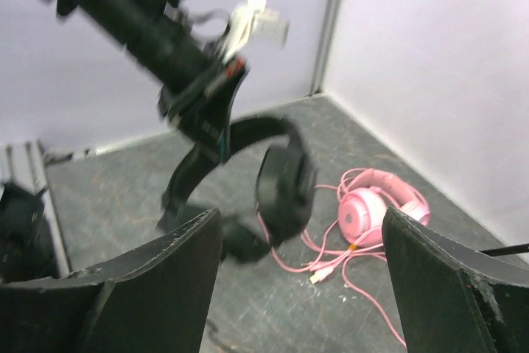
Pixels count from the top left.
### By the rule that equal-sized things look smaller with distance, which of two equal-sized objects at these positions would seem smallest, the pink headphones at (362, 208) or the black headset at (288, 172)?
the pink headphones

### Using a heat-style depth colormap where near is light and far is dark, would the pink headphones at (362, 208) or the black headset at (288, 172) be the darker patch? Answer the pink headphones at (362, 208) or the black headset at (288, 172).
the pink headphones

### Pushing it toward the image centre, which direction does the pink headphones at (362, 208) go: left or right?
left

